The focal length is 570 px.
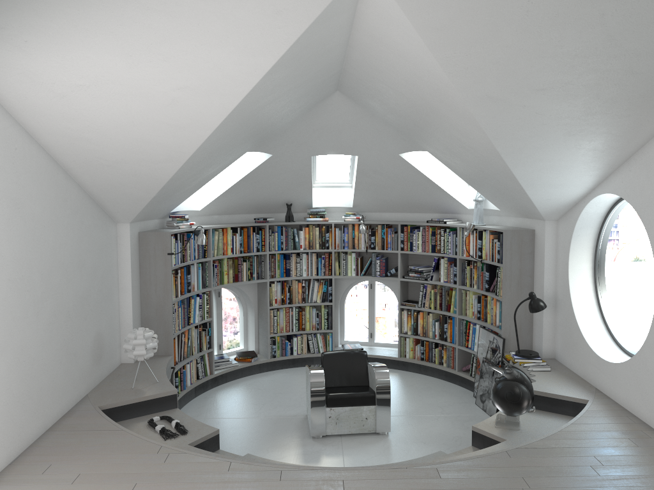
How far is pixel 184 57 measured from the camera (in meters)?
3.26

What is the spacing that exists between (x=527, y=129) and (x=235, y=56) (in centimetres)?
217

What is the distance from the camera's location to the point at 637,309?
64.1 ft

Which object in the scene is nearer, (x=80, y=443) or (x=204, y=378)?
(x=80, y=443)

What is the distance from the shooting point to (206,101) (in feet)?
12.2

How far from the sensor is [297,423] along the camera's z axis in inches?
239

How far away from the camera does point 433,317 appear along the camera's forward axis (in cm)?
755

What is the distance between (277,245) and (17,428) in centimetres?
433

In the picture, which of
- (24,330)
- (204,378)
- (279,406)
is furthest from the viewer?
(204,378)

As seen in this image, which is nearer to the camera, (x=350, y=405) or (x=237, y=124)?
(x=237, y=124)

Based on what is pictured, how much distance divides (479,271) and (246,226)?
3047mm

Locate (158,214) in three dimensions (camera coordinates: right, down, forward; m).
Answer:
(-1.92, -0.15, 6.43)

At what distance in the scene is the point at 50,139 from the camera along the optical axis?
4.16 m

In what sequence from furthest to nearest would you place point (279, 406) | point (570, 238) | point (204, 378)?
point (204, 378) → point (279, 406) → point (570, 238)

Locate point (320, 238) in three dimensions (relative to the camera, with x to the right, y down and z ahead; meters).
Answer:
(-0.09, 0.14, 7.98)

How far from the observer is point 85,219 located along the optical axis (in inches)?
199

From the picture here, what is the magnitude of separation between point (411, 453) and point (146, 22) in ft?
14.4

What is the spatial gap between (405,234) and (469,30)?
15.7ft

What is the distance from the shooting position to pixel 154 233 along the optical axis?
614cm

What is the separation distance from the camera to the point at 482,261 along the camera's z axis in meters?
6.73

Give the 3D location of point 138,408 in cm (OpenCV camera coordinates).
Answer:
(-166, 159, 497)

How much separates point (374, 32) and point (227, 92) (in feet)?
3.27

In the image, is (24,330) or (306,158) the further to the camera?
(306,158)
